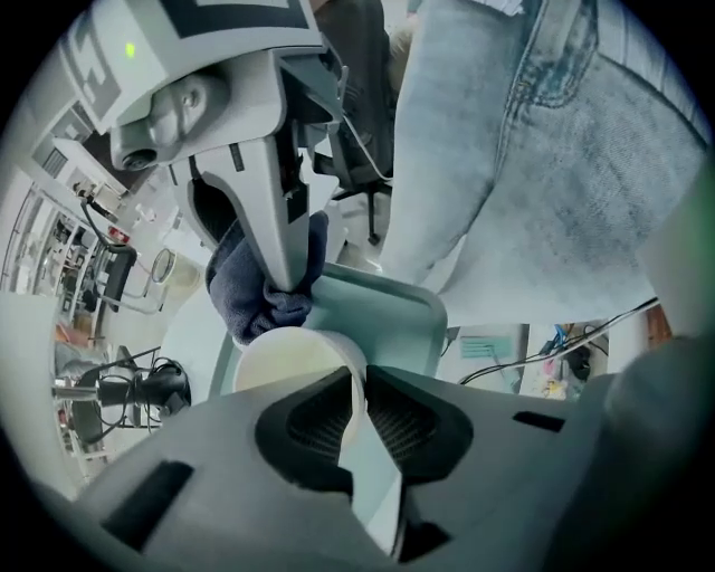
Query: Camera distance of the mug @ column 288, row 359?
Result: The mug @ column 288, row 359 sits about 11.8 centimeters away.
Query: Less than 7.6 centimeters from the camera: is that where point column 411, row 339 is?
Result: No
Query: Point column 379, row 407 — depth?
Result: It's about 8.8 centimeters away.
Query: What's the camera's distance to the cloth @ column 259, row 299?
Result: It's roughly 9.5 centimeters from the lens.
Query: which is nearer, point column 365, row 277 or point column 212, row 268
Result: Point column 212, row 268 is closer.
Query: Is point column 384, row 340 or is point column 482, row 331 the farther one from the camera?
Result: Looks like point column 482, row 331.
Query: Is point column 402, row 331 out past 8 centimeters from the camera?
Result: Yes
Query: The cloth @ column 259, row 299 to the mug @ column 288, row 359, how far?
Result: About 5.3 centimeters.
